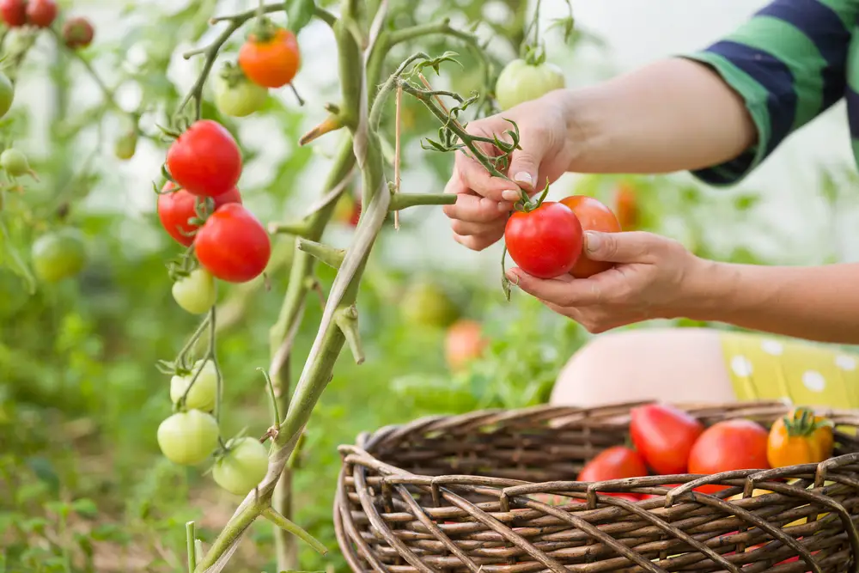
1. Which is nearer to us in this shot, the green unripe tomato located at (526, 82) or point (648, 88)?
the green unripe tomato located at (526, 82)
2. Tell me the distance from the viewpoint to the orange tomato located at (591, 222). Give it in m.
1.02 m
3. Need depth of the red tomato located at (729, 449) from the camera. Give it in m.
1.11 m
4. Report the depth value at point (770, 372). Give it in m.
1.44 m
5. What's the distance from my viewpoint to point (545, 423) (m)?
1.23 m
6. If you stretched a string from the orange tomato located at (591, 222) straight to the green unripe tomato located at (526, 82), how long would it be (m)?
0.14 m
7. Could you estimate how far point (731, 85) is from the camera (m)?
1.30 m
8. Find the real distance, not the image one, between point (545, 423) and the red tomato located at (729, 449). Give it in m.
0.20 m
